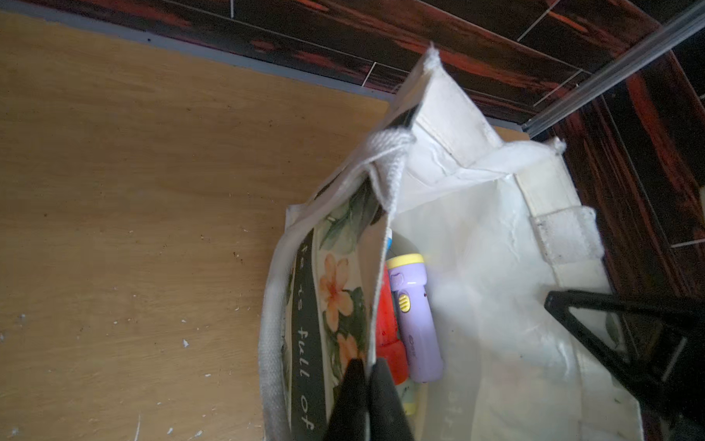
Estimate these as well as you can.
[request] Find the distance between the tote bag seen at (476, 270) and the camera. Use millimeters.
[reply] 235 millimeters
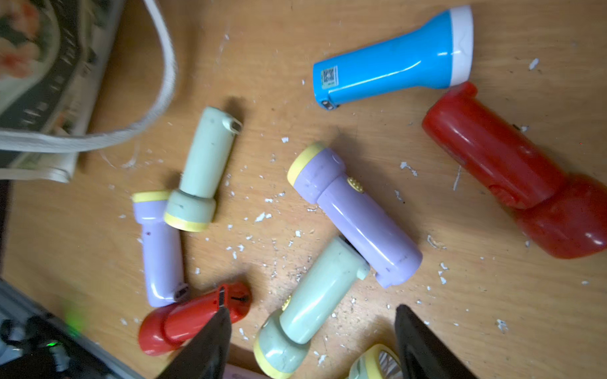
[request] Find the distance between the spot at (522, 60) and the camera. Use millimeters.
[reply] 167 millimeters
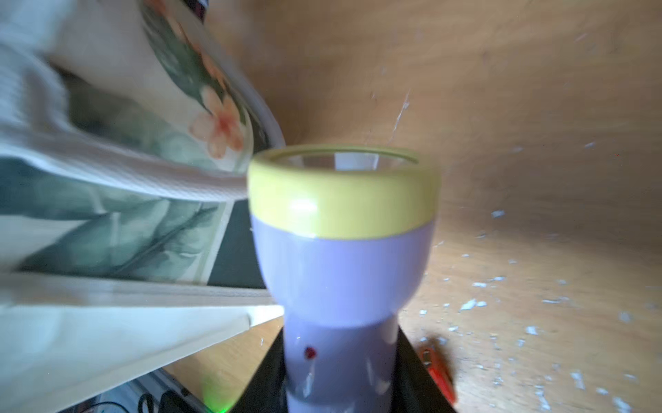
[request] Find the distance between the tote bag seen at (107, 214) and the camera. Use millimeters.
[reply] 116 millimeters
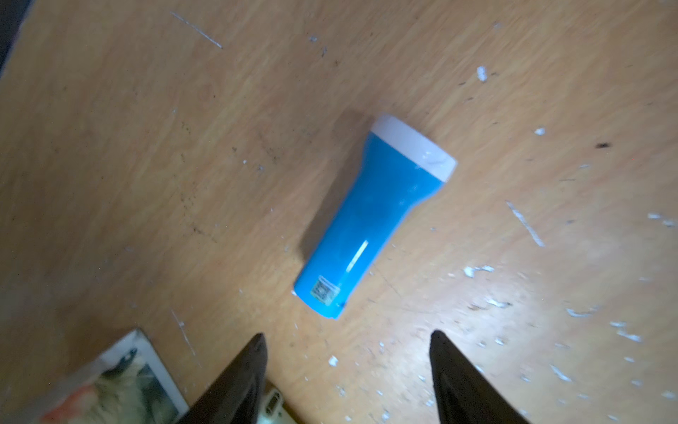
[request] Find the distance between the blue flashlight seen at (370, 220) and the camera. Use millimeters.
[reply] 127 millimeters
